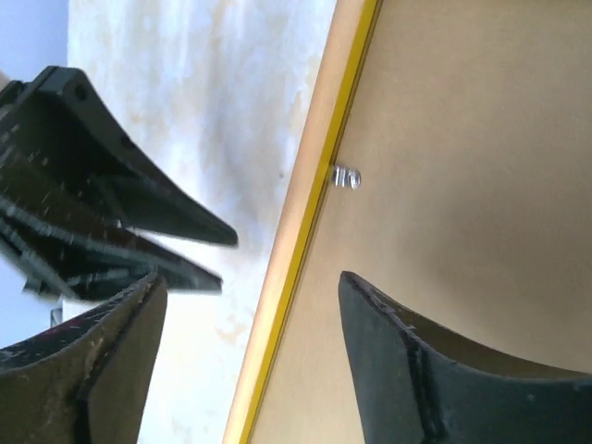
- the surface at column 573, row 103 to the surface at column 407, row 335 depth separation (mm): 42
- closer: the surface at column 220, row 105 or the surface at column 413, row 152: surface at column 413, row 152
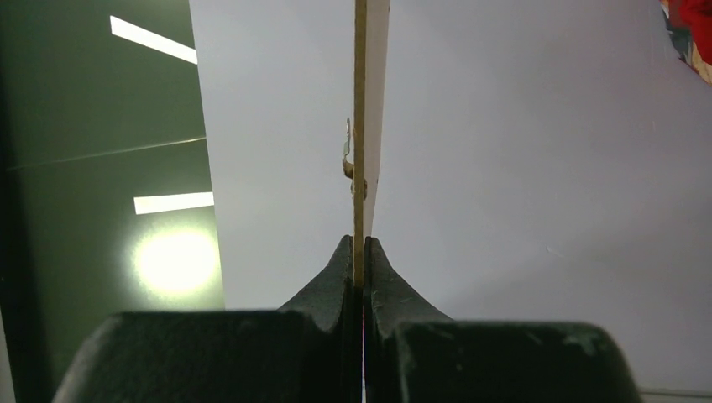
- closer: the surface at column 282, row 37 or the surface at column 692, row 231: surface at column 692, row 231
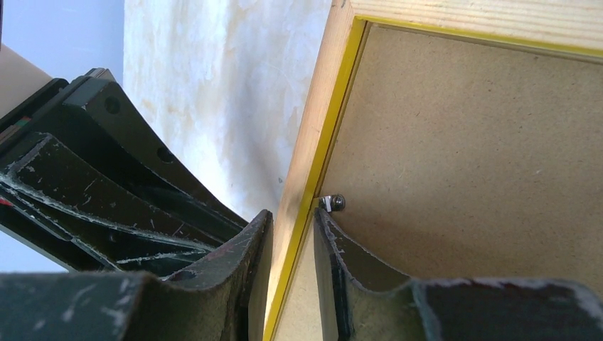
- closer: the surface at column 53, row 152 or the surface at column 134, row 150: surface at column 53, row 152
